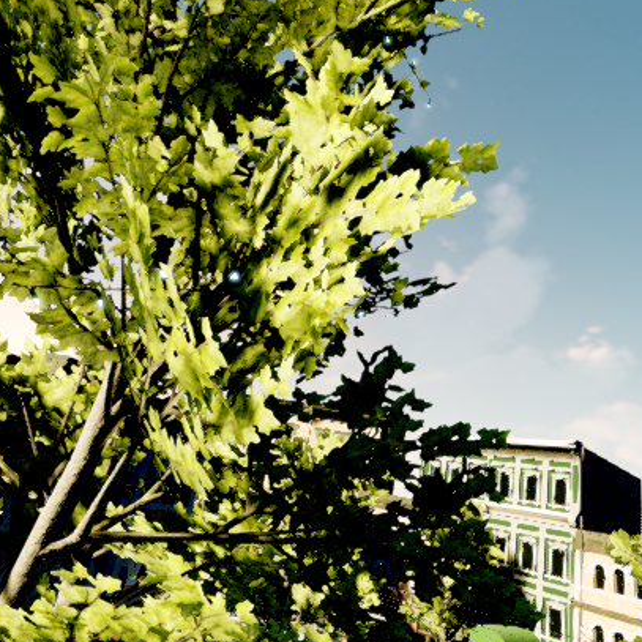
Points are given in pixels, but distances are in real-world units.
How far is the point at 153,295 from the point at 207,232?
5.20 feet

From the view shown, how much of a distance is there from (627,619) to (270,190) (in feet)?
97.7

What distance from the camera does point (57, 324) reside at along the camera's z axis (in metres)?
3.67

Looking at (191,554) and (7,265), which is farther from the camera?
(191,554)

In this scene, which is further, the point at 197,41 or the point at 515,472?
the point at 515,472

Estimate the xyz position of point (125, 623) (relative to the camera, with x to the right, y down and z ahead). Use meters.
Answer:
(-1.19, 1.84, 2.92)

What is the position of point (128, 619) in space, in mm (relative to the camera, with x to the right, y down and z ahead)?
(-1165, 1799, 2904)

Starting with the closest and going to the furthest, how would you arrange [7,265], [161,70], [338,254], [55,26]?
[338,254]
[7,265]
[55,26]
[161,70]

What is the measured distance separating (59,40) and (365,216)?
306 cm

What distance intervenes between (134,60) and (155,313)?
12.3 ft

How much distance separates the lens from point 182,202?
574cm

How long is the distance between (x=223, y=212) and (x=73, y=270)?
2.38 metres

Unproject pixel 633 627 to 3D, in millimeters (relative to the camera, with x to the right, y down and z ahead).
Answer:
(14401, 14287, 24597)

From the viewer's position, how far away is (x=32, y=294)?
10.7 ft

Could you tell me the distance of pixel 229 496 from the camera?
32.9m

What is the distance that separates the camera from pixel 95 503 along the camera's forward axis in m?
4.14

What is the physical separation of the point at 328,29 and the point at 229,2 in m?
2.49

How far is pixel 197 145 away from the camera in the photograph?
3.23 meters

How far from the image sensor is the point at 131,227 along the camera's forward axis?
2465 millimetres

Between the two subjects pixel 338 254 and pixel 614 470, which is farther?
pixel 614 470

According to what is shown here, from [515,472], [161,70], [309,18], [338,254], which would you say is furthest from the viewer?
[515,472]

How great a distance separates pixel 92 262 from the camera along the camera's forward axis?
7758 mm

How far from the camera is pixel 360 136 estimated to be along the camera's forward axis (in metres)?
3.09
